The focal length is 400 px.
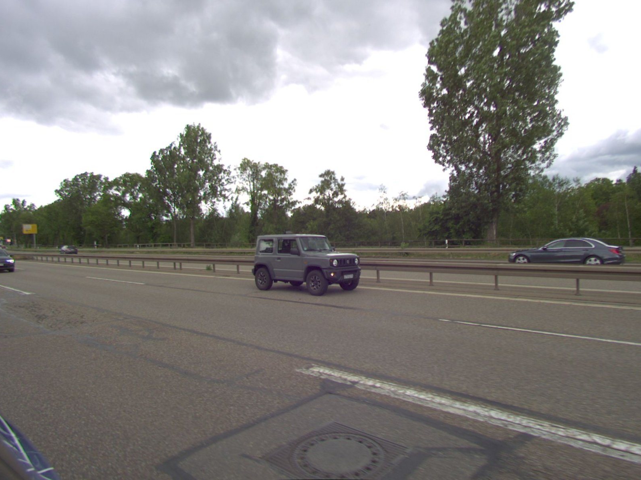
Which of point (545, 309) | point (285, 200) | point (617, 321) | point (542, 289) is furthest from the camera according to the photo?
point (285, 200)

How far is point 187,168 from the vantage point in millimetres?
61447

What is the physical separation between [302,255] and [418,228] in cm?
2647

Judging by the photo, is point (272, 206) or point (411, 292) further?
point (272, 206)

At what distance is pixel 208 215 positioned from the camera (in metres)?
73.7

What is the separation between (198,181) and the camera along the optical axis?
60.1 m

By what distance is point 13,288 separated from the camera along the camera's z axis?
14.3 meters

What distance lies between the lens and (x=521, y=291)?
423 inches

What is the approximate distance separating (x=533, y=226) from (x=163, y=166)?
169 feet

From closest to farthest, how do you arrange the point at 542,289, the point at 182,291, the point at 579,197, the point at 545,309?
the point at 545,309 < the point at 542,289 < the point at 182,291 < the point at 579,197

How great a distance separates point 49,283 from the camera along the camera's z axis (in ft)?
52.1

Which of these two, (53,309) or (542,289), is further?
(542,289)

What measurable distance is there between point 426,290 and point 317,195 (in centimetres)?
3545

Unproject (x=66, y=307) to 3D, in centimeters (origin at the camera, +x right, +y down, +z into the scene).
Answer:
(-593, 154, 947)

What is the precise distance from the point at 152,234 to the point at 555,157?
6545cm

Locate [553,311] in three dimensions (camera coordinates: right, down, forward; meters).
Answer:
(4.57, 1.37, 7.75)

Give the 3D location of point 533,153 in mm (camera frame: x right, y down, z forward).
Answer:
(15970, -6330, 29626)

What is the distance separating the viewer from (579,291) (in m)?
9.85

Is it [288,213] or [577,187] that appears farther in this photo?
[288,213]

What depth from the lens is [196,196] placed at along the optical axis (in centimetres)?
6027

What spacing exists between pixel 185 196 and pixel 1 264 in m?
37.4

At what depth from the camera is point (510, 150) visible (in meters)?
29.6

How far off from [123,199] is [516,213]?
70.1 m
